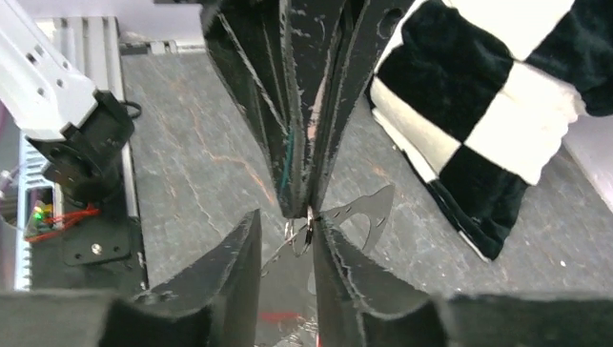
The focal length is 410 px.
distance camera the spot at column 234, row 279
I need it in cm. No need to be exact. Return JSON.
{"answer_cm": 8}

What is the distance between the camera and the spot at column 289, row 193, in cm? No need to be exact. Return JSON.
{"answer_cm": 15}

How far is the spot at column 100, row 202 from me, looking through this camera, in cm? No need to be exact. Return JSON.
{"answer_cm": 47}

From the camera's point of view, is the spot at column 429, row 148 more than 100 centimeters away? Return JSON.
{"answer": false}

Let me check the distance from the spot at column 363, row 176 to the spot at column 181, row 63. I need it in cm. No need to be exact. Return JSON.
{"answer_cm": 33}

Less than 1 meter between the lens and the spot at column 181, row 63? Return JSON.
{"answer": true}

